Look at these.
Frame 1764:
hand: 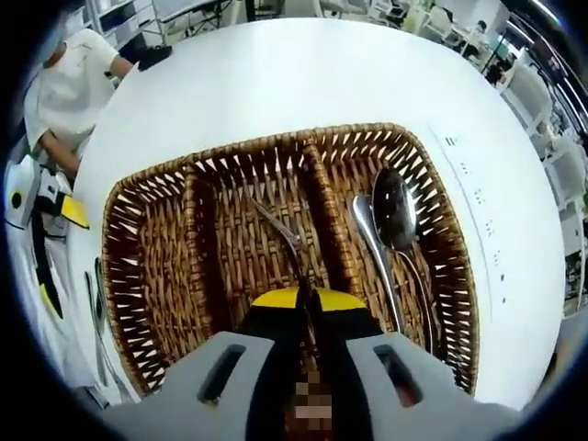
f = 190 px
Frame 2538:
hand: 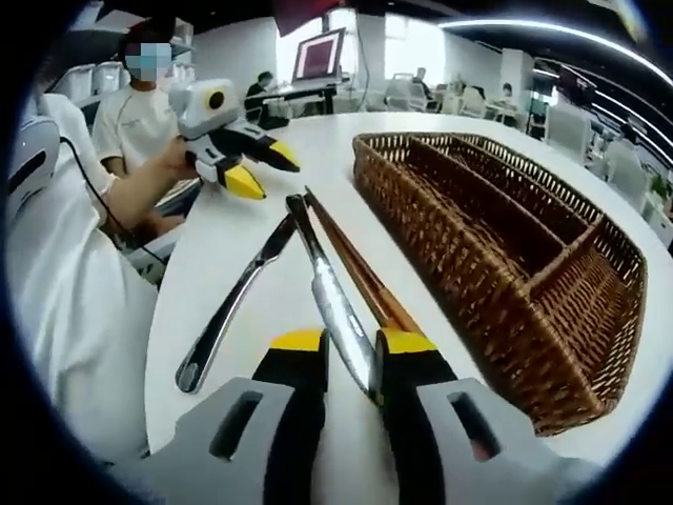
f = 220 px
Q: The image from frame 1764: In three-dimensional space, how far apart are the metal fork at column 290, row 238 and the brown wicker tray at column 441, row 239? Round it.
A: 0.11 meters
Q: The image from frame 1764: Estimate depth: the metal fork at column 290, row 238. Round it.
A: 0.13 meters
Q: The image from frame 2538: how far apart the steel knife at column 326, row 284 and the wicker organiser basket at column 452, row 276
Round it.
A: 0.08 meters
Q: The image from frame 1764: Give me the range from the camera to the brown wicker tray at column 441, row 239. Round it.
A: 0.12 meters
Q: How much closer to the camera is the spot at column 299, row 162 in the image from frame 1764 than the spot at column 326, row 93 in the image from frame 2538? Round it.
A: 0.61 meters
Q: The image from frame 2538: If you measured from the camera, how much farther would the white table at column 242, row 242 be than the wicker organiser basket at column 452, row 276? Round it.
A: 0.06 meters
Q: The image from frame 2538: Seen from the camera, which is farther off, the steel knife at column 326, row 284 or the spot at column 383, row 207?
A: The spot at column 383, row 207
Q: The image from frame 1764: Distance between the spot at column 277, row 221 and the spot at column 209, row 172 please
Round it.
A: 0.06 meters
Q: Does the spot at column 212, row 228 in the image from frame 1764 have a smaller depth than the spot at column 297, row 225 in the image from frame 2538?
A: Yes
